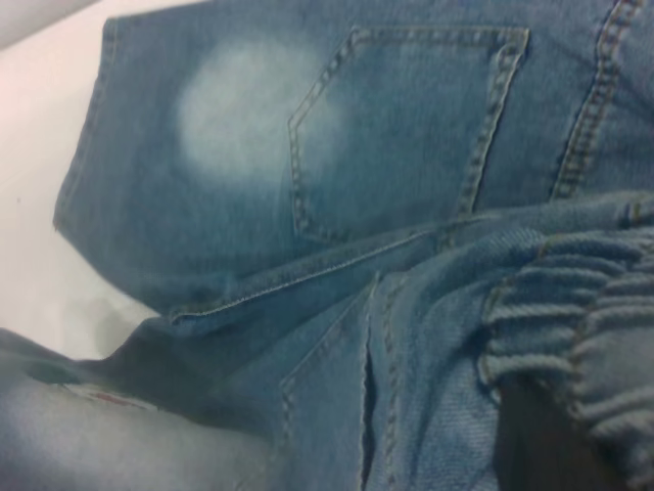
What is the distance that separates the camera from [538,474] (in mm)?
88

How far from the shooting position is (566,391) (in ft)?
0.371

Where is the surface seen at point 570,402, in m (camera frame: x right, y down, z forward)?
(0.043, 0.026, 0.109)

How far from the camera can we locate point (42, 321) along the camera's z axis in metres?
0.565

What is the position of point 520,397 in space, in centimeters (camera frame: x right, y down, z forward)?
(3.6, 2.6, 11.3)

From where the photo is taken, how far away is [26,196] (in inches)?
24.38

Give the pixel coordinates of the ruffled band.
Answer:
(573,339)

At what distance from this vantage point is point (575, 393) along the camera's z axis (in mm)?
111

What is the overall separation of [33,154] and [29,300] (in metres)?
0.147

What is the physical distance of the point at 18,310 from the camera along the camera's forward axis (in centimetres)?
59.5

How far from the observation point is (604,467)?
0.090m

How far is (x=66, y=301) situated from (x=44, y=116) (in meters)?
0.199

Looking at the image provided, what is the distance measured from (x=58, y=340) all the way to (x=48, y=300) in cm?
4.3

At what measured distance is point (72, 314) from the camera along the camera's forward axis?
1.760 feet

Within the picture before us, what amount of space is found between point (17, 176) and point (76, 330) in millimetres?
204
